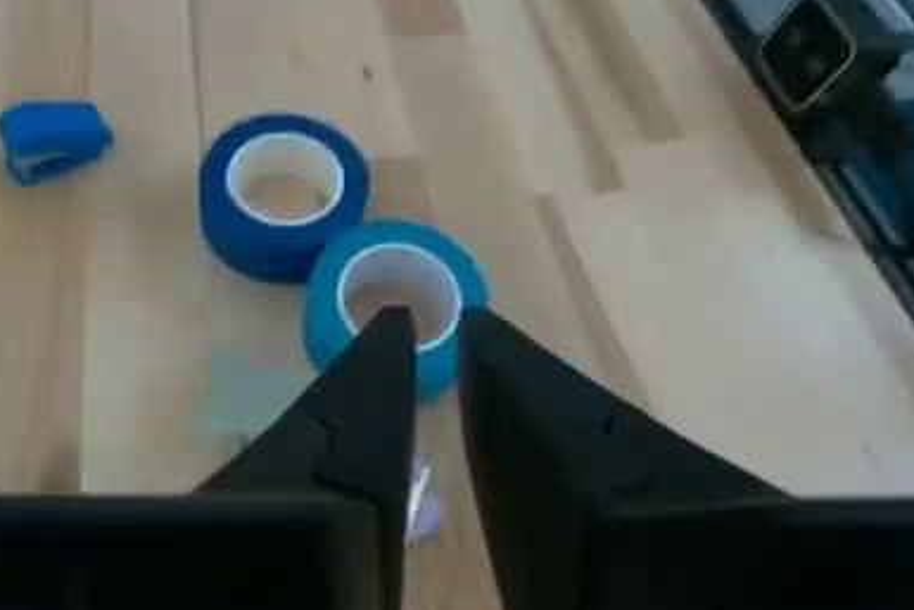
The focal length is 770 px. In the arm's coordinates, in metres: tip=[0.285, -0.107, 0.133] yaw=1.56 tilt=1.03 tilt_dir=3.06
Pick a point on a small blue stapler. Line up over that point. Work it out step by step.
Small blue stapler: pixel (51, 143)
Going straight down, the gripper lands at: (342, 588)
Gap right in the picture ≈ -0.115 m
Gap up in the picture ≈ 0.142 m
Picture right, in the arm's axes = (cos(yaw), sin(yaw)) = (cos(1.56), sin(1.56)) = (0.011, 1.000)
Picture up, in the arm's axes = (-sin(yaw), cos(yaw)) = (-1.000, 0.011)
Move = gap right × picture right + gap up × picture up = -0.115 × (0.011, 1.000) + 0.142 × (-1.000, 0.011) = (-0.143, -0.113) m
Goal = tip + move = (0.285, -0.107) + (-0.143, -0.113) = (0.142, -0.220) m
Distance to move = √((-0.143)² + (-0.113)²) = 0.182 m
Already lined up (within 0.02 m)? 0.182 ≥ 0.02, so no
